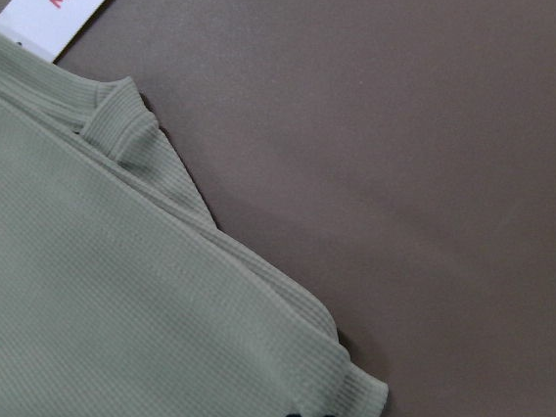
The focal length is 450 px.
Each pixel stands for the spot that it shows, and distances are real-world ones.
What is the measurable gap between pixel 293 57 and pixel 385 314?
0.375 ft

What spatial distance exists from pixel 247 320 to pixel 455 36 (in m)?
0.142

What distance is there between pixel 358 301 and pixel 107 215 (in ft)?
0.362

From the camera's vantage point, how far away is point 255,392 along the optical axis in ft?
0.560

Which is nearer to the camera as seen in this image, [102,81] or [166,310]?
[166,310]

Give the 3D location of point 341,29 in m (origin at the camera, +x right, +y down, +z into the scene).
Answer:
(0.027, -0.077, 0.194)

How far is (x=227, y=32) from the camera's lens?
0.202 meters

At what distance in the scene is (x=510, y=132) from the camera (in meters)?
0.178

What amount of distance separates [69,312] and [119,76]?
107mm

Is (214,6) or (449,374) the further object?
(214,6)

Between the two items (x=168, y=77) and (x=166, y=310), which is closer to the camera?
(x=166, y=310)

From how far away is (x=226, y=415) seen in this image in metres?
0.173

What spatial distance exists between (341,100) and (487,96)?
0.058 metres

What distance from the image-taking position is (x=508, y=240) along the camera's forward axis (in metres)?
0.173

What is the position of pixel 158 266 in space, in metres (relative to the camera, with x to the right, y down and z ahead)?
(-0.049, 0.024, 0.185)

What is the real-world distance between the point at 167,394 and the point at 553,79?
0.641ft

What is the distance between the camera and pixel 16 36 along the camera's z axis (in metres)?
0.217

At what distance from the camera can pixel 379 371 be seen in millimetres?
175

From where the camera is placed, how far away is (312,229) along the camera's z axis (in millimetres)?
185

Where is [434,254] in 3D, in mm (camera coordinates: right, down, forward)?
(61, 18, 177)

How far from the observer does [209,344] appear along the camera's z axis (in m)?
0.177
